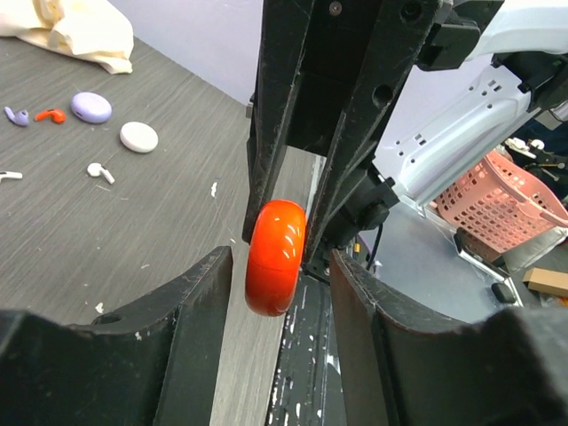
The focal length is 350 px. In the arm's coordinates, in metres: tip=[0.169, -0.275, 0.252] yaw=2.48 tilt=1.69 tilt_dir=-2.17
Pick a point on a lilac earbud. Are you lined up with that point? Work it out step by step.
Lilac earbud: pixel (13, 115)
Where the gripper would land if lowered straight down: (278, 253)
Offset right in the picture ≈ -0.242 m
Offset up in the picture ≈ 0.277 m
Picture right, in the arm's axes = (cos(yaw), sin(yaw)) = (cos(2.48), sin(2.48)) = (-0.789, 0.614)
Picture up, in the arm's axes = (-sin(yaw), cos(yaw)) = (-0.614, -0.789)
Move = offset right × picture right + offset up × picture up = -0.242 × (-0.789, 0.614) + 0.277 × (-0.614, -0.789) = (0.021, -0.367) m
New position = tip + move = (0.169, -0.275) + (0.021, -0.367) = (0.190, -0.642) m
Distance to move = √(0.021² + (-0.367)²) = 0.368 m
Lined up (within 0.02 m)? 0.368 ≥ 0.02, so no
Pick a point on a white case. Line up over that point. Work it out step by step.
White case: pixel (139, 137)
Where the gripper would land if lowered straight down: (278, 253)
Offset right in the picture ≈ -0.110 m
Offset up in the picture ≈ 0.322 m
Picture right, in the arm's axes = (cos(yaw), sin(yaw)) = (cos(2.48), sin(2.48)) = (-0.789, 0.614)
Picture up, in the arm's axes = (-sin(yaw), cos(yaw)) = (-0.614, -0.789)
Move = offset right × picture right + offset up × picture up = -0.110 × (-0.789, 0.614) + 0.322 × (-0.614, -0.789) = (-0.111, -0.322) m
New position = tip + move = (0.169, -0.275) + (-0.111, -0.322) = (0.058, -0.597) m
Distance to move = √((-0.111)² + (-0.322)²) = 0.341 m
Already lined up (within 0.02 m)? 0.341 ≥ 0.02, so no
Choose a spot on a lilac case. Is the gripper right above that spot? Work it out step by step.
Lilac case: pixel (91, 107)
Where the gripper would land if lowered straight down: (278, 253)
Offset right in the picture ≈ -0.179 m
Offset up in the picture ≈ 0.334 m
Picture right, in the arm's axes = (cos(yaw), sin(yaw)) = (cos(2.48), sin(2.48)) = (-0.789, 0.614)
Picture up, in the arm's axes = (-sin(yaw), cos(yaw)) = (-0.614, -0.789)
Move = offset right × picture right + offset up × picture up = -0.179 × (-0.789, 0.614) + 0.334 × (-0.614, -0.789) = (-0.064, -0.373) m
New position = tip + move = (0.169, -0.275) + (-0.064, -0.373) = (0.105, -0.648) m
Distance to move = √((-0.064)² + (-0.373)²) = 0.378 m
Lined up (within 0.02 m)? 0.378 ≥ 0.02, so no
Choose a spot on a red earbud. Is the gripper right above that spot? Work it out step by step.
Red earbud: pixel (51, 114)
Where the gripper would land if lowered straight down: (278, 253)
Offset right in the picture ≈ -0.214 m
Offset up in the picture ≈ 0.302 m
Picture right, in the arm's axes = (cos(yaw), sin(yaw)) = (cos(2.48), sin(2.48)) = (-0.789, 0.614)
Picture up, in the arm's axes = (-sin(yaw), cos(yaw)) = (-0.614, -0.789)
Move = offset right × picture right + offset up × picture up = -0.214 × (-0.789, 0.614) + 0.302 × (-0.614, -0.789) = (-0.017, -0.370) m
New position = tip + move = (0.169, -0.275) + (-0.017, -0.370) = (0.152, -0.645) m
Distance to move = √((-0.017)² + (-0.370)²) = 0.370 m
Lined up (within 0.02 m)? 0.370 ≥ 0.02, so no
